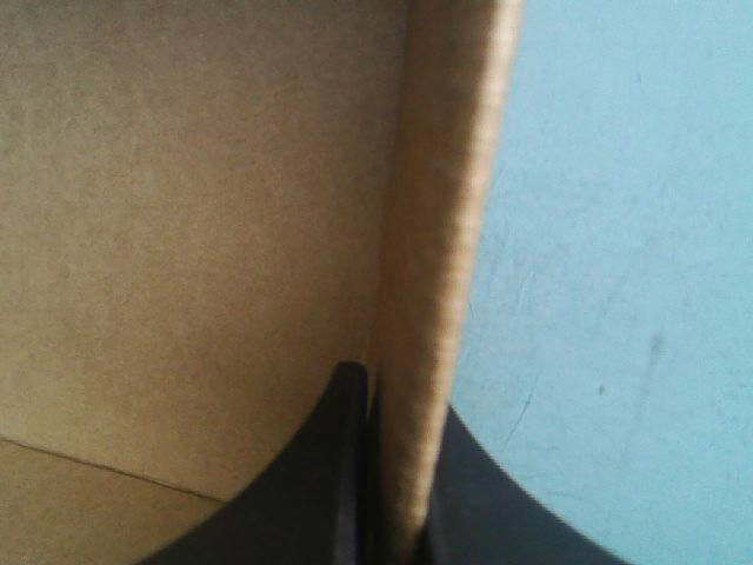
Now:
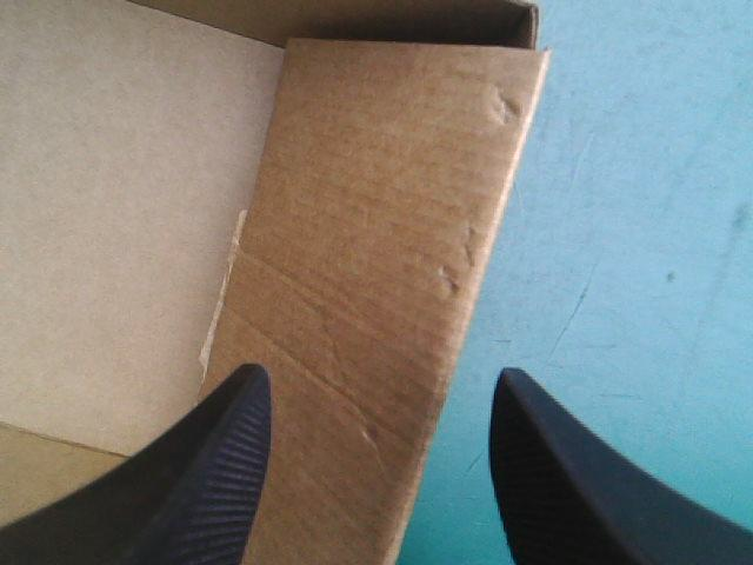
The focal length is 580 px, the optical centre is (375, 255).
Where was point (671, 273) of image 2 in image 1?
[601, 387]
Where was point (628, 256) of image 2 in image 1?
[565, 370]
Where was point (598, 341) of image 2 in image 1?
[542, 443]
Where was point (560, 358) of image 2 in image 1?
[510, 456]
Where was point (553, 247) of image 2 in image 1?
[503, 360]
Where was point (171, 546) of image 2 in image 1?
on the gripper
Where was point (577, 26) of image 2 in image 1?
[519, 192]
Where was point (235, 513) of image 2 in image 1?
on the gripper
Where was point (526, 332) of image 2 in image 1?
[481, 431]
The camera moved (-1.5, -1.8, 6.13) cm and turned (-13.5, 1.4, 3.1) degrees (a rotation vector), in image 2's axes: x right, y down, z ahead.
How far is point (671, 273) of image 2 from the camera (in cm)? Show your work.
In image 1: (601, 387)
Lens distortion: small
With the camera's turn undone = (601, 387) rotated by (13.5, -1.4, -3.1) degrees = (583, 236)
Shift in x = 583 − 671 = -88 px
Pixels from centre = 583 − 375 = 208 px
Depth = (focal length × move right − pixels from centre × move ahead) ÷ shift = (580 × (-1.5) − 208 × 6.13) ÷ (-88) = (-870 − 1275.04) ÷ (-88) = -2145.04 ÷ (-88) = 24.4 cm
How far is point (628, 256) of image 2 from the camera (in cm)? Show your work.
In image 1: (565, 370)
Lens distortion: small
With the camera's turn undone = (565, 370) rotated by (13.5, -1.4, -3.1) degrees = (549, 222)
Shift in x = 549 − 628 = -79 px
Pixels from centre = 549 − 375 = 174 px
Depth = (focal length × move right − pixels from centre × move ahead) ÷ shift = (580 × (-1.5) − 174 × 6.13) ÷ (-79) = (-870 − 1066.62) ÷ (-79) = -1936.62 ÷ (-79) = 24.5 cm
